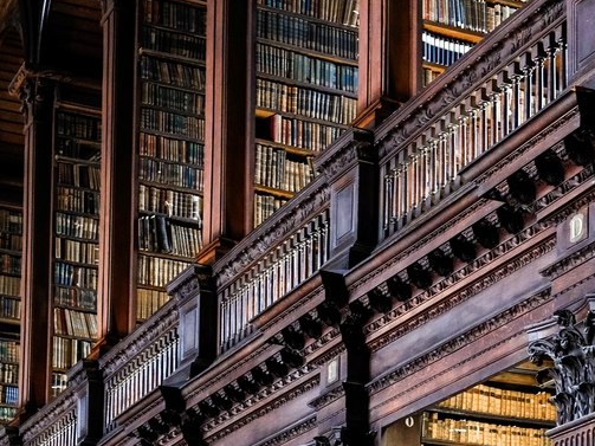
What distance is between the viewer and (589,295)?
20.5 feet

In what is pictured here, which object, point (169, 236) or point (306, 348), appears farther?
point (169, 236)

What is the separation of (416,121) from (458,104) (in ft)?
1.38

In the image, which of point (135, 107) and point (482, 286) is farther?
point (135, 107)

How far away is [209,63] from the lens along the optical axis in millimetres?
10729

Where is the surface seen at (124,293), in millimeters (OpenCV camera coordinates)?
(-1166, 480, 12293)

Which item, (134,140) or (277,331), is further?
(134,140)

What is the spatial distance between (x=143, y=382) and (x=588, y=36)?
5399 millimetres

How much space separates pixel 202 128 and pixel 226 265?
2.97 meters

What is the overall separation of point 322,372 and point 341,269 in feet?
2.02

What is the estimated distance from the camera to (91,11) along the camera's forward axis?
14427mm

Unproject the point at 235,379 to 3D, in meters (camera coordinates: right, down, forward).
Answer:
(-0.32, 0.82, 9.48)

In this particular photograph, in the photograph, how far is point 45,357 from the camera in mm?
14246

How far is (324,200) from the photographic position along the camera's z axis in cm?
873

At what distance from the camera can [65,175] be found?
15113 mm

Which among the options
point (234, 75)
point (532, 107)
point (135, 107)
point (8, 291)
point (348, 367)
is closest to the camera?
point (532, 107)

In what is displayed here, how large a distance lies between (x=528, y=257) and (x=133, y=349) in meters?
5.09

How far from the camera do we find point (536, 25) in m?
6.99

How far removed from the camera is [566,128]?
6.32 metres

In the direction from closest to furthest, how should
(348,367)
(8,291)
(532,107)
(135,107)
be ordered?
1. (532,107)
2. (348,367)
3. (135,107)
4. (8,291)

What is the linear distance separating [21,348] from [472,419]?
6.64 metres

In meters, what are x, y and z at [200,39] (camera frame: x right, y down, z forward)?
(-0.68, -1.29, 12.88)

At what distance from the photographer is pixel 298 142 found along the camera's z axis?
35.6 feet
